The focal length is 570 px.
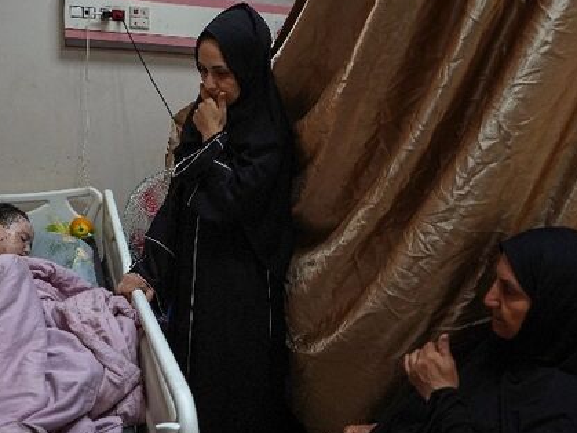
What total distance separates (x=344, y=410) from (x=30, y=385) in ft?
2.87

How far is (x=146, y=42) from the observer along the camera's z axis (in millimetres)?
2423

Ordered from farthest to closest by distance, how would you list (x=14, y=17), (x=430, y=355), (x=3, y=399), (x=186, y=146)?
1. (x=14, y=17)
2. (x=186, y=146)
3. (x=430, y=355)
4. (x=3, y=399)

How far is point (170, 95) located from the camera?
8.48ft

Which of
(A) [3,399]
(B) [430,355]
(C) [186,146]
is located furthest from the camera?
(C) [186,146]

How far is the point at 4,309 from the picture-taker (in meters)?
1.30

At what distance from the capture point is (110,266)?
2151mm

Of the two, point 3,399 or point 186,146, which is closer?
point 3,399

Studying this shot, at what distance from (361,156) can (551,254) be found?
20.9 inches

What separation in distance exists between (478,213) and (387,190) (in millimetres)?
220

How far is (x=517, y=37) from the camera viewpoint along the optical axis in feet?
4.35

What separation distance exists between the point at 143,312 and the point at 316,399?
0.58 m

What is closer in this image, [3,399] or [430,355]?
[3,399]

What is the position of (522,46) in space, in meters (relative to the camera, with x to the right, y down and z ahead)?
(0.46, -0.34, 1.26)

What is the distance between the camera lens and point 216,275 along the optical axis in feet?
5.38

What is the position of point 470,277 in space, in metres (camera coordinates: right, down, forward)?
(0.43, 0.16, 1.44)

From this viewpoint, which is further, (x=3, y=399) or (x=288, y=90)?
(x=288, y=90)

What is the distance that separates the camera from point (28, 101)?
2.35 metres

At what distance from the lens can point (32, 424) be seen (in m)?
1.08

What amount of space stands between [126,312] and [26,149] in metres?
1.22

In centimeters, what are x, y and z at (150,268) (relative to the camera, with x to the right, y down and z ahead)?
(-44, 17, 176)

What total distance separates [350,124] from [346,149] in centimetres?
6

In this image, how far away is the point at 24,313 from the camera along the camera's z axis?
1314 millimetres
